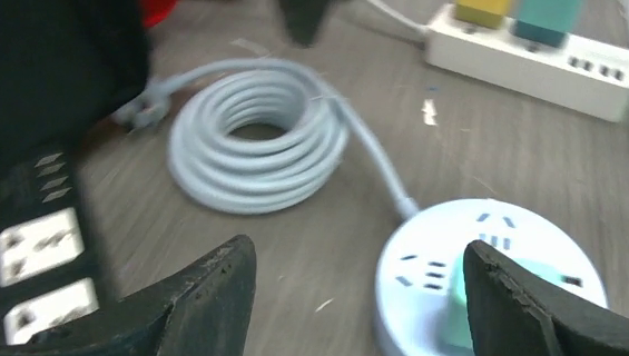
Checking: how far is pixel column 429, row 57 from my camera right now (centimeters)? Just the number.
38.3

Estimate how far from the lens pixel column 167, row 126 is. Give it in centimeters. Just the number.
35.7

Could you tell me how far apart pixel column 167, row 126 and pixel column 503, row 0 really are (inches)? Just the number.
10.3

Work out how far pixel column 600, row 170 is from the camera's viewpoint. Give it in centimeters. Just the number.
29.9

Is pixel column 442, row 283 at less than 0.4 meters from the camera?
yes

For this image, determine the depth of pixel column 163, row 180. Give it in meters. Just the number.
0.321

